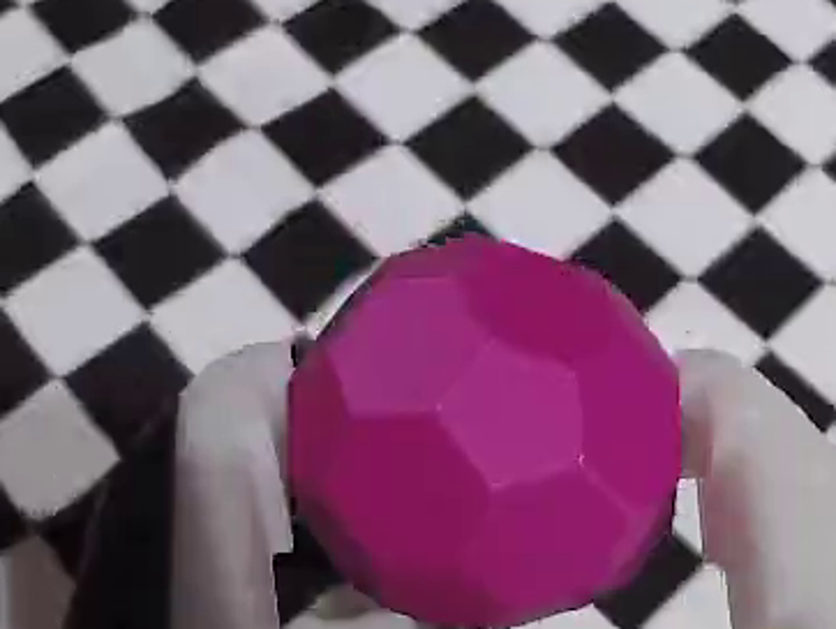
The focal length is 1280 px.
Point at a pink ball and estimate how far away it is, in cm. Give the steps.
Position in the image: (488, 401)
Opposite edges: (289, 434), (680, 434)
Apparent size = 680 − 289 = 391 px
Actual size ≈ 3.6 cm
Depth = focal length × actual size / apparent size = 1280 × 3.6 / 391 = 11.8 cm
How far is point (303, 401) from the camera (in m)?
0.12
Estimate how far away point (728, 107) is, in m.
0.26
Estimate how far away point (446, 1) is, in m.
0.27
